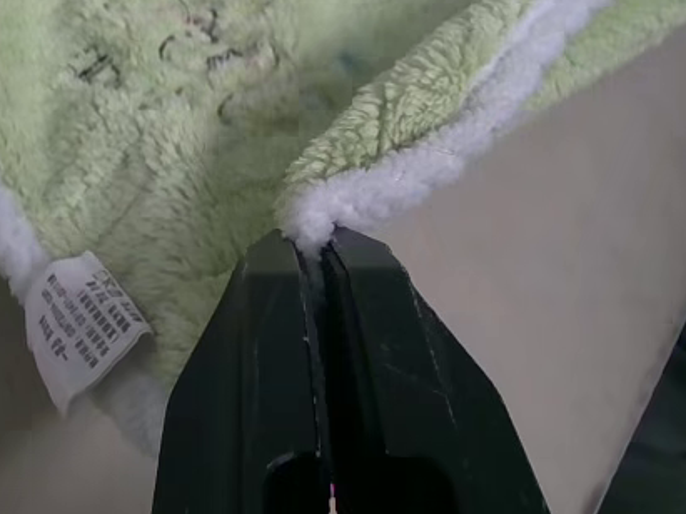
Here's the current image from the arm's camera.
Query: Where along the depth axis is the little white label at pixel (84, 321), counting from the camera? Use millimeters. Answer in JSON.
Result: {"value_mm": 108}
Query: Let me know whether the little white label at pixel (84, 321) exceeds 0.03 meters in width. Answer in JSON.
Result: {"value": false}
